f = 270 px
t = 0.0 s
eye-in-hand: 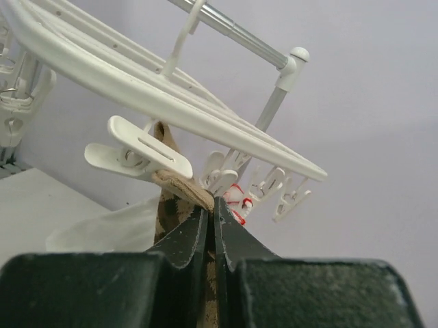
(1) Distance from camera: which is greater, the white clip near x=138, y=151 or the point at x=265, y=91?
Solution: point at x=265, y=91
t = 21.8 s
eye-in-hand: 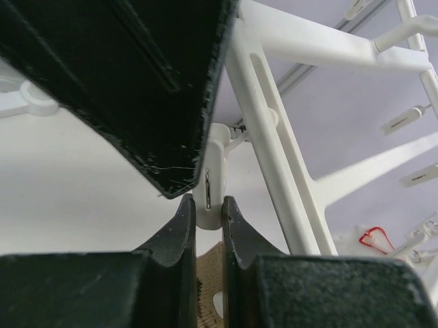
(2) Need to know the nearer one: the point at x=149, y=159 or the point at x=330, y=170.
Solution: point at x=149, y=159
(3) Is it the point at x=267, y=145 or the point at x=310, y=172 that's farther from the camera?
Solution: point at x=310, y=172
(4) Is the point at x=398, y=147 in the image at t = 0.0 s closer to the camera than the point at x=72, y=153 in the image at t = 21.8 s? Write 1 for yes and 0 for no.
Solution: 0
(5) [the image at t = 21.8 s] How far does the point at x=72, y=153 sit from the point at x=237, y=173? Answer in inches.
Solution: 14.7
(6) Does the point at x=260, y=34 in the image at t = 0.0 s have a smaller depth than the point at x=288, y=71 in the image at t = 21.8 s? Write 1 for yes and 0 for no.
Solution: 1
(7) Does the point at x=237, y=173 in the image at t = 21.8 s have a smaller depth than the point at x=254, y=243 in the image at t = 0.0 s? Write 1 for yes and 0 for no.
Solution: 0
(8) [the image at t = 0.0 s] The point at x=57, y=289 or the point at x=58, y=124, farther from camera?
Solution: point at x=58, y=124
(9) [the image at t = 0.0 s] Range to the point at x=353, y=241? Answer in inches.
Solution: 24.6
